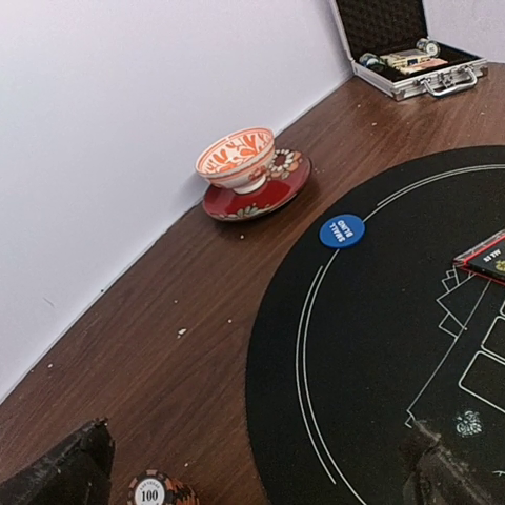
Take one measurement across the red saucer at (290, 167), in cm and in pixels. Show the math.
Real size ≈ 15.1 cm
Edges: (211, 215), (310, 160)
Size in pixels = √((310 − 211)² + (215 − 160)²) = 113 px
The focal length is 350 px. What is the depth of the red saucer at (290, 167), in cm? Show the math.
Distance from the camera = focal length × real size ÷ size in pixels = 350 × 15.1 ÷ 113 = 46.8 cm
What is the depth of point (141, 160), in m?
0.48
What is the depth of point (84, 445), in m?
0.08
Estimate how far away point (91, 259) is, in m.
0.48
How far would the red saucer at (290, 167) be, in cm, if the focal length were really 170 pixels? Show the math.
Distance from the camera = focal length × real size ÷ size in pixels = 170 × 15.1 ÷ 113 = 22.7 cm
